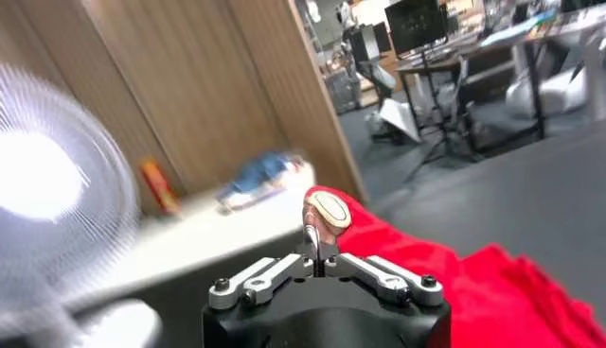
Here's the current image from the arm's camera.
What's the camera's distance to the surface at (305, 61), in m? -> ~0.908 m
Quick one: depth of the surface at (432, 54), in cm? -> ~277.2 cm
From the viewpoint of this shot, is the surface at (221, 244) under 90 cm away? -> yep
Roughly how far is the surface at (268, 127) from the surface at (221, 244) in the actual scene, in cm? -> ~77.0 cm
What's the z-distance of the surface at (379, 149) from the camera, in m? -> ~3.406 m
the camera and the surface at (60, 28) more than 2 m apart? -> nope
